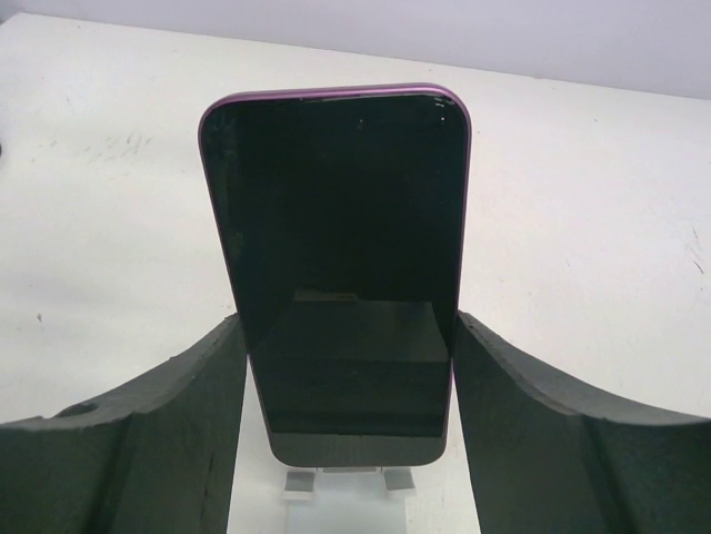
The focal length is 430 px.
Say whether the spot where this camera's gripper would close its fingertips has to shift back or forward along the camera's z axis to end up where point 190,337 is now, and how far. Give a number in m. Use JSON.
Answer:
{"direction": "forward", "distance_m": 0.157}

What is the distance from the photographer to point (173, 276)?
338mm

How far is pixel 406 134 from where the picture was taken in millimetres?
113

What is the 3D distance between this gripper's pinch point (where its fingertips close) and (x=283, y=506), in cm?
15.7

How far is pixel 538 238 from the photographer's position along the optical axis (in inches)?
15.00

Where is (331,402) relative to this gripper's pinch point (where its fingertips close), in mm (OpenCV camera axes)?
(-8, 30, 11)

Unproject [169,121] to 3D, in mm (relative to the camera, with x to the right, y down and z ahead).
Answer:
(-198, -159, 454)

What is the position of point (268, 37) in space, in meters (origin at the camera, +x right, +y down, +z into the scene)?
(-0.115, -0.306, 0.560)

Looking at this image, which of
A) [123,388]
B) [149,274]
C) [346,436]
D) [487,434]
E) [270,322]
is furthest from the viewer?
[149,274]

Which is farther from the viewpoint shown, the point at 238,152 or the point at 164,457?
the point at 238,152

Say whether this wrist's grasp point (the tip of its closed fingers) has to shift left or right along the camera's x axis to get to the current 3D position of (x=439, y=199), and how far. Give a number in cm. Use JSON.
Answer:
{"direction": "right", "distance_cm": 2.5}

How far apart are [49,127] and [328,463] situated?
460 mm

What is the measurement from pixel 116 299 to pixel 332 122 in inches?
11.00

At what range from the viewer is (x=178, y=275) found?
1.111ft

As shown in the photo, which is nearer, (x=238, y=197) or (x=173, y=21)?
(x=238, y=197)

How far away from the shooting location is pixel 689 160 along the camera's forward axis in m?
0.46

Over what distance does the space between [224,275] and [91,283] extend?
101 mm

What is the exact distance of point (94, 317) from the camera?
31.2 centimetres

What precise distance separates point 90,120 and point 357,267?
17.71 inches

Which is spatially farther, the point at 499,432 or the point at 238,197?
the point at 238,197

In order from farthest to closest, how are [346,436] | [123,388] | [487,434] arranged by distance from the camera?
[346,436] → [487,434] → [123,388]

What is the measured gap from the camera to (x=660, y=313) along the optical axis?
1.117 feet

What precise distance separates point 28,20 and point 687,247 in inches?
31.99

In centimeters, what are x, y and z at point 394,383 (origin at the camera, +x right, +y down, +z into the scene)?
(1.4, 4.0, 15.6)

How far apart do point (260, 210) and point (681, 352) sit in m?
0.34

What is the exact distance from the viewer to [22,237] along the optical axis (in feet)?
1.16

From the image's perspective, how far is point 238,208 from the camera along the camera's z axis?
0.405 feet
